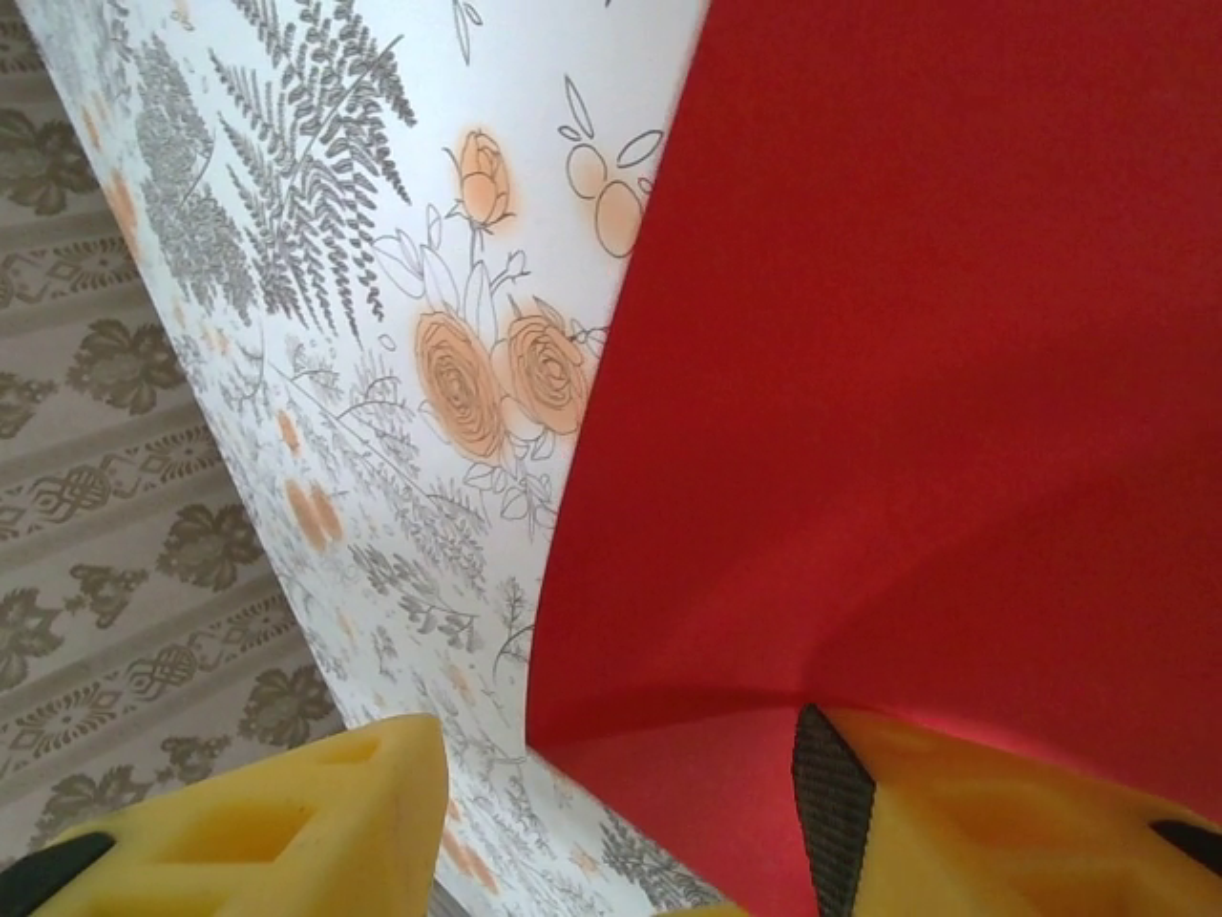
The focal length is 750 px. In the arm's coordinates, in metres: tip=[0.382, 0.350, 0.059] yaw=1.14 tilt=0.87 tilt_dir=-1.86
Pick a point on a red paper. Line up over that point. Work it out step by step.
Red paper: pixel (898, 469)
Where the gripper would land: (800, 611)
Offset right in the picture ≈ 0.008 m
Offset up in the picture ≈ 0.028 m
Picture right, in the arm's axes = (cos(yaw), sin(yaw)) = (cos(1.14), sin(1.14)) = (0.418, 0.909)
Picture up, in the arm's axes = (-sin(yaw), cos(yaw)) = (-0.909, 0.418)
Move = offset right * picture right + offset up * picture up = 0.008 * (0.418, 0.909) + 0.028 * (-0.909, 0.418) = (-0.022, 0.019) m
Target = tip + move = (0.382, 0.350) + (-0.022, 0.019) = (0.360, 0.369) m
Length of the move = sqrt((-0.022)^2 + 0.019^2) = 0.029 m
Lined up before moving (within 0.02 m)? 0.029 >= 0.02, so no
